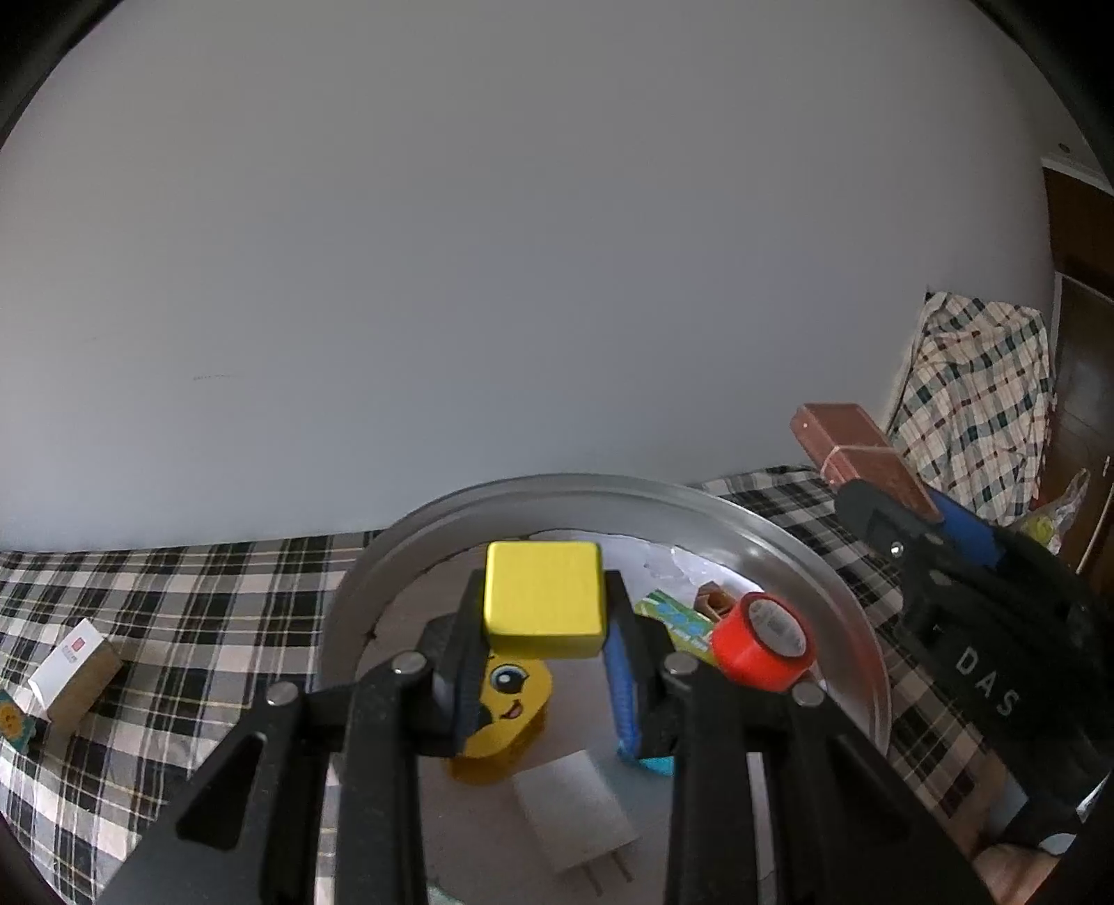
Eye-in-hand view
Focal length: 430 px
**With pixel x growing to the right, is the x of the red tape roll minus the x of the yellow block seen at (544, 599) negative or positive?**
Positive

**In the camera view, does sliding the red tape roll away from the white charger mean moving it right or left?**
Right

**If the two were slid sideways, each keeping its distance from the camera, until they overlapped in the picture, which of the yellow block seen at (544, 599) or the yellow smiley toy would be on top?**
The yellow block

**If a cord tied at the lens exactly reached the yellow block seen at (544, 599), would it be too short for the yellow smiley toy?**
Yes

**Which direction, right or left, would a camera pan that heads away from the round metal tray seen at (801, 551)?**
Left

